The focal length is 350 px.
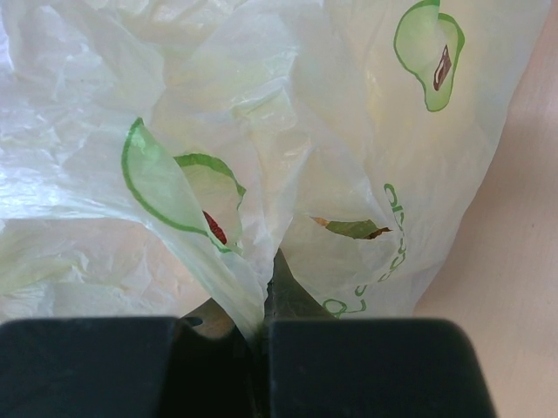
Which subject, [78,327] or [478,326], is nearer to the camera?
[78,327]

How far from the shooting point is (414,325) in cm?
3.3

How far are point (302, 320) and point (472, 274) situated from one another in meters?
0.26

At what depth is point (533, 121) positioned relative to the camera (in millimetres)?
214

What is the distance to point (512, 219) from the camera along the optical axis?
23.0 centimetres

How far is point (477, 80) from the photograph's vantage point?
0.21m

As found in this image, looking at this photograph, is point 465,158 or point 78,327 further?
point 465,158

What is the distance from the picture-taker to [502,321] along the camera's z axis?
0.24 metres

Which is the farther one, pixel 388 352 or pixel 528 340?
pixel 528 340

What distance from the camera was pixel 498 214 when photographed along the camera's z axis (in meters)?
0.23

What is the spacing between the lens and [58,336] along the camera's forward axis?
33mm

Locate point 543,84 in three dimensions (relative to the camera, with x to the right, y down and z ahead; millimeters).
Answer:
(160, -78, 208)

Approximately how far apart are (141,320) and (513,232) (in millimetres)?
262

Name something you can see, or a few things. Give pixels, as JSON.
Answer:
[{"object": "crinkly film", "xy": [262, 174]}]

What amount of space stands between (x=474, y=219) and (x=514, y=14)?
0.425ft

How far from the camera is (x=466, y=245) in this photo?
25.1 centimetres

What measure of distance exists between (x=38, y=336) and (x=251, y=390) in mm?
48

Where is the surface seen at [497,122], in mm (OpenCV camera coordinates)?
(140, -58, 220)
